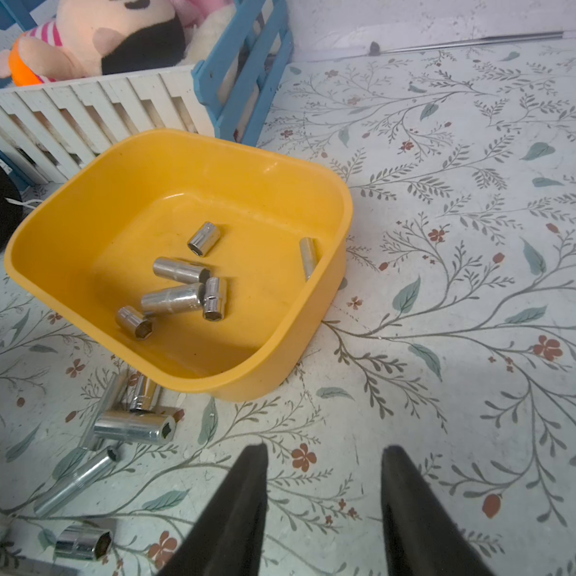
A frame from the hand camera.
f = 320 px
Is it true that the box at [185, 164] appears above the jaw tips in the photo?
Yes.
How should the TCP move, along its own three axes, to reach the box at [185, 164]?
Left: 0.132 m, up: 0.044 m and forward: 0.258 m.
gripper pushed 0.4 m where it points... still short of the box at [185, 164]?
No.
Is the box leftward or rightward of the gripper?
left
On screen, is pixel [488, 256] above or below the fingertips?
Above.
